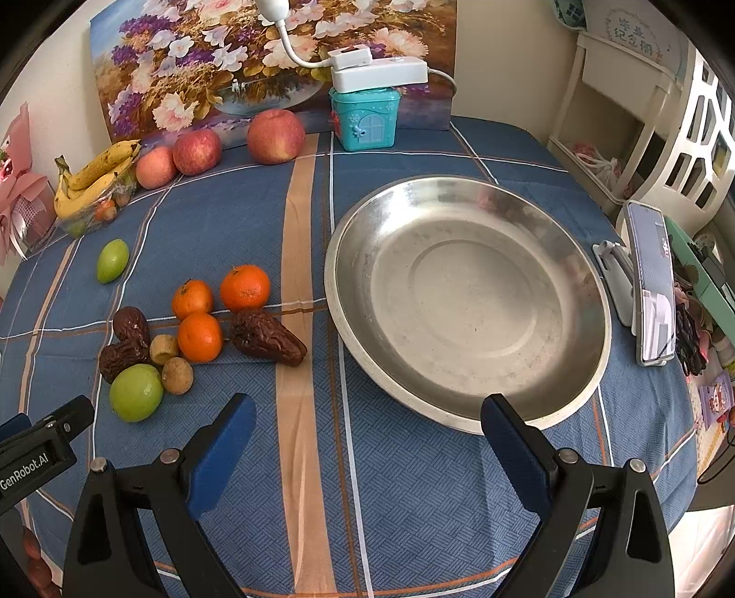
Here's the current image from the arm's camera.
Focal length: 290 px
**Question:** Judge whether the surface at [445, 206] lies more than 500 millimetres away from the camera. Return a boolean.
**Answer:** False

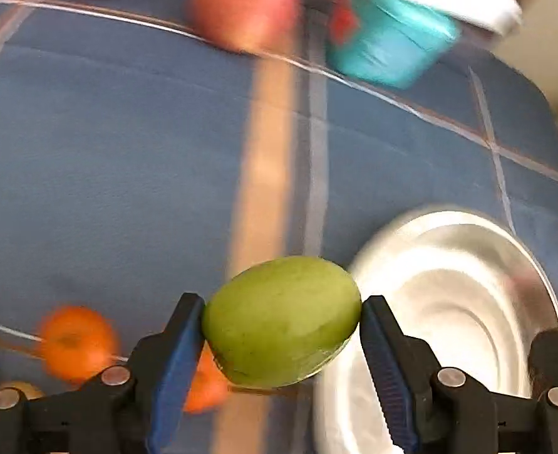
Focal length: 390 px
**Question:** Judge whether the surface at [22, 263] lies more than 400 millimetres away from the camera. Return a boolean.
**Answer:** False

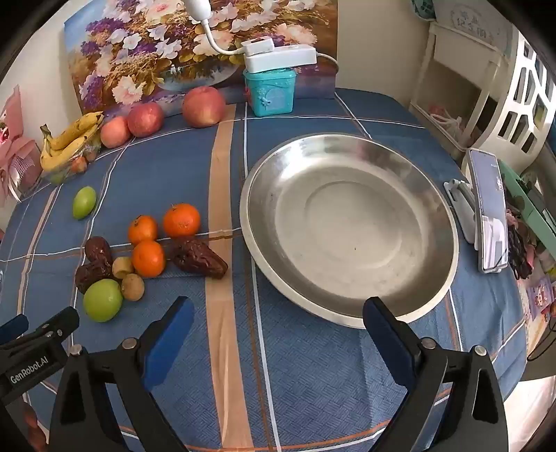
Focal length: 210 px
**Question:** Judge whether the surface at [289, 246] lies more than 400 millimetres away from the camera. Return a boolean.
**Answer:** False

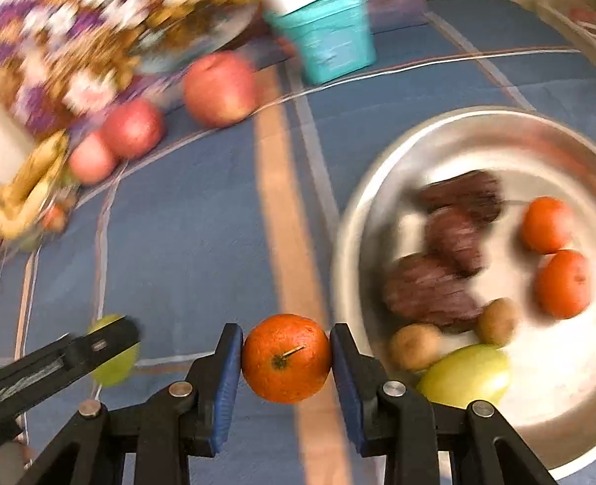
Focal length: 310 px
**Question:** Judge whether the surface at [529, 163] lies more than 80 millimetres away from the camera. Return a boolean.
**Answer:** True

